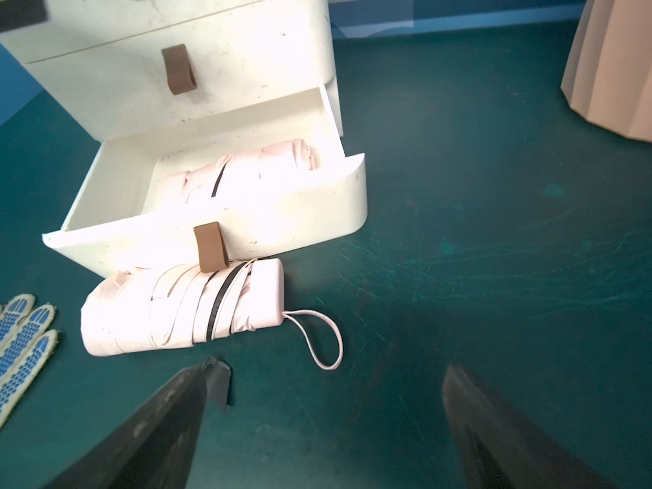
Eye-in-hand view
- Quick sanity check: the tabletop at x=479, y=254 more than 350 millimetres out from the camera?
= No.
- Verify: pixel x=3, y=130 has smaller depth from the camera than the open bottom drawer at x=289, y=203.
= No.
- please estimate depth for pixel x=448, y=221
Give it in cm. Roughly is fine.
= 27
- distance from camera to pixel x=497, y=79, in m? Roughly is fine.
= 0.37
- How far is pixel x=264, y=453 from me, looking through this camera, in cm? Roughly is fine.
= 19
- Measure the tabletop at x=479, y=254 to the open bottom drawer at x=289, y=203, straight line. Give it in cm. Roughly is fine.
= 17
